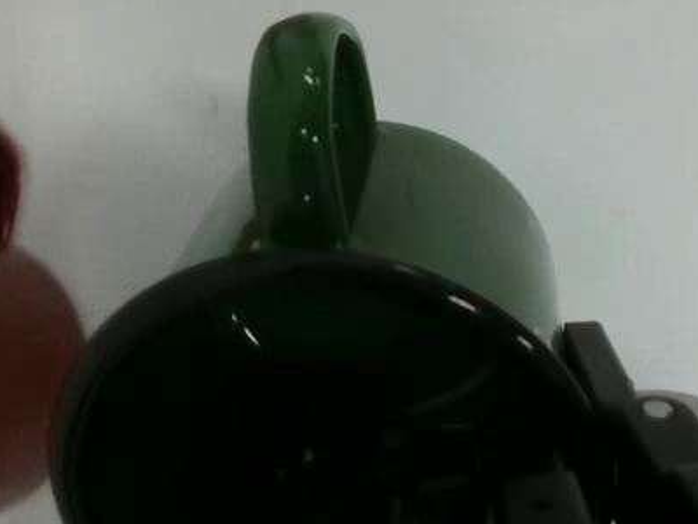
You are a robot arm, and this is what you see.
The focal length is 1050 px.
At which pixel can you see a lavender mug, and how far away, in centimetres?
not found
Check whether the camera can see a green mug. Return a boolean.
true
